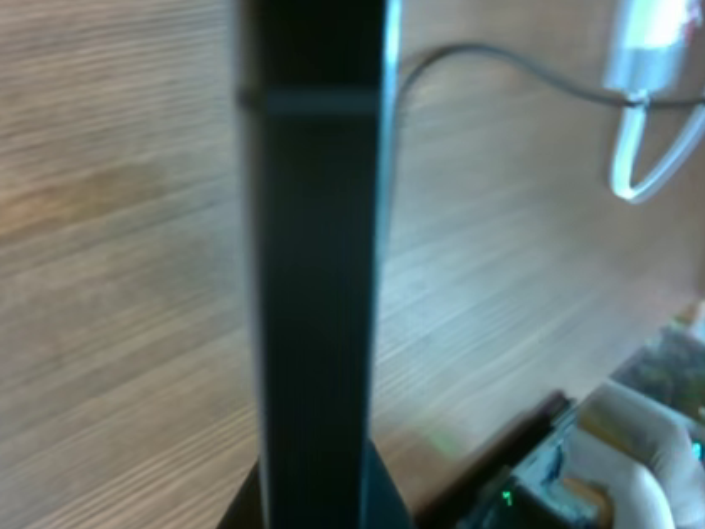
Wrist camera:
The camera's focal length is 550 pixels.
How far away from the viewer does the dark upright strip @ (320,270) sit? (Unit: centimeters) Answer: roughly 4.8 centimeters
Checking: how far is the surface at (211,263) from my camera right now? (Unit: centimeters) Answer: roughly 23.3 centimeters
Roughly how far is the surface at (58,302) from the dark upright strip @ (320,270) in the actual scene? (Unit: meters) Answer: roughly 0.181 meters
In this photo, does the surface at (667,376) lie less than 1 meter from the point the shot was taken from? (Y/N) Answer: N
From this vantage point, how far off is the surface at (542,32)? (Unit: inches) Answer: roughly 13.1 inches
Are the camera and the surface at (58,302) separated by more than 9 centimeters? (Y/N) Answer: Y
